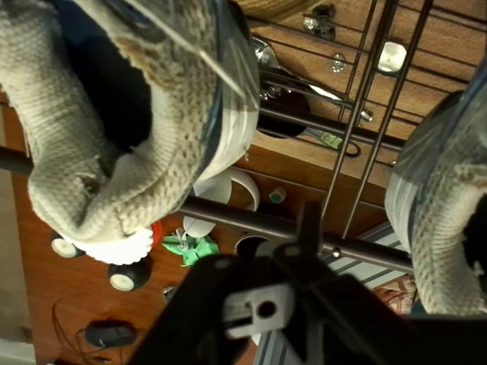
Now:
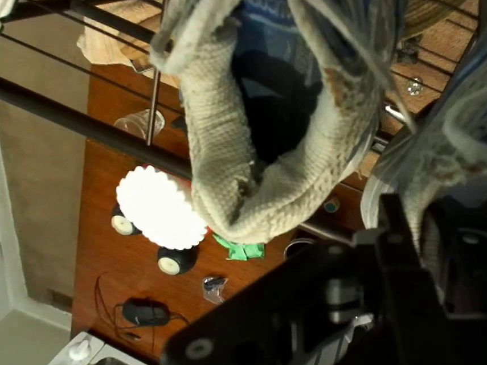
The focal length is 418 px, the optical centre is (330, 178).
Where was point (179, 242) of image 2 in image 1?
[126, 256]
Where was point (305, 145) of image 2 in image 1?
[153, 130]
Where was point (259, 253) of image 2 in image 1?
[213, 254]
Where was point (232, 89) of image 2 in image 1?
[65, 80]
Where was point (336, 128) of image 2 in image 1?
[170, 106]
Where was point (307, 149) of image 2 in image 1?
[154, 134]
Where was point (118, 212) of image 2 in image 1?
[56, 235]
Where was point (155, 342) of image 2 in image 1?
[124, 361]
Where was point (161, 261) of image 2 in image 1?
[113, 278]
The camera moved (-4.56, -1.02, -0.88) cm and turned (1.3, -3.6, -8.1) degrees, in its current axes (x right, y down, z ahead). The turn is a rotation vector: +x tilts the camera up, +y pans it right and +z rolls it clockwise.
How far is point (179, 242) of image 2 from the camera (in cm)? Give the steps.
Same point in image 1: (126, 256)
Lens distortion: small
Corrected for the turn = (126, 256) rotated by (-1.3, 3.6, 8.1) degrees = (148, 236)
Disparity in x = 148 - 179 = -31 px
Pixels from centre = 148 - 330 = -182 px
Depth = (focal length · move right - pixels from centre · move ahead) / disparity = (418 · (-4.56) - (-182) · (-0.88)) / (-31) = (-1906.08 - 160.16) / (-31) = -2066.24 / (-31) = 66.7 cm
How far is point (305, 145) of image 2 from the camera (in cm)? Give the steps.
Same point in image 1: (153, 130)
Lens distortion: small
Corrected for the turn = (153, 130) rotated by (-1.3, 3.6, 8.1) degrees = (191, 119)
Disparity in x = 191 - 305 = -114 px
Pixels from centre = 191 - 330 = -139 px
Depth = (focal length · move right - pixels from centre · move ahead) / disparity = (418 · (-4.56) - (-139) · (-0.88)) / (-114) = (-1906.08 - 122.32) / (-114) = -2028.4 / (-114) = 17.8 cm
